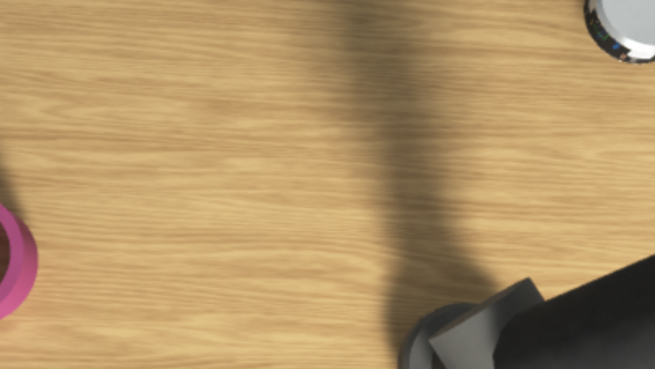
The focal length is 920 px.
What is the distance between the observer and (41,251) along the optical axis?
0.70 metres

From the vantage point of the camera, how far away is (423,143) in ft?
2.45

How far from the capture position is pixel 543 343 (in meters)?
0.48

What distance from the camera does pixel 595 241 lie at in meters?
0.74

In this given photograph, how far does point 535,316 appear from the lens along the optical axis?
49.4 cm

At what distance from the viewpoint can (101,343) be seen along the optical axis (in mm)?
693
